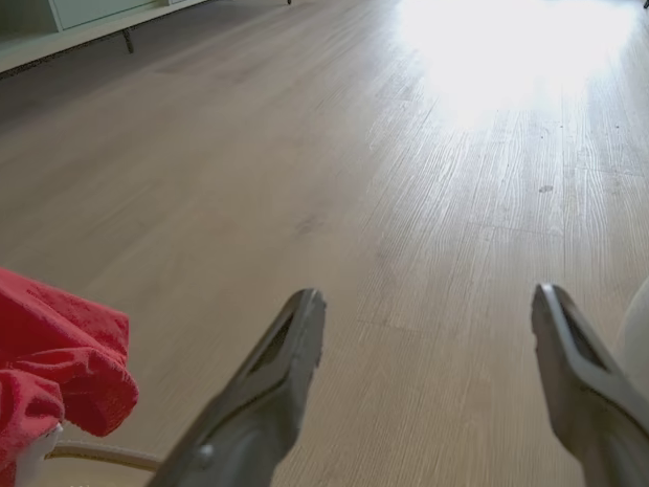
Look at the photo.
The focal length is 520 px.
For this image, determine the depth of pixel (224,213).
Approximately 39.5 in

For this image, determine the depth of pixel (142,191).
Approximately 42.8 in

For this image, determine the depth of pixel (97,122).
Approximately 54.1 in

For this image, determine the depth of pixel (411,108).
Approximately 53.5 in

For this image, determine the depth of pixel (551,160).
Approximately 42.5 in

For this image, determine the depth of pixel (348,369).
Approximately 26.7 in

